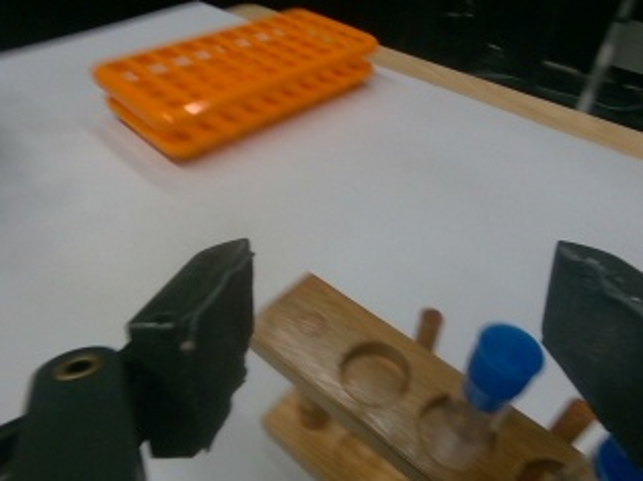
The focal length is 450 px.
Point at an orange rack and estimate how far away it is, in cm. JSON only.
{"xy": [200, 89], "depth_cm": 35.8}
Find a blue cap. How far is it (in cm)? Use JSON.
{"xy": [514, 371], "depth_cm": 8.4}
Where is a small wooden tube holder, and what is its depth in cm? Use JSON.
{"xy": [362, 373], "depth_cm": 14.4}
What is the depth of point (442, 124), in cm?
42.6
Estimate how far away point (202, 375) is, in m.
0.070
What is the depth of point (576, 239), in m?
0.318
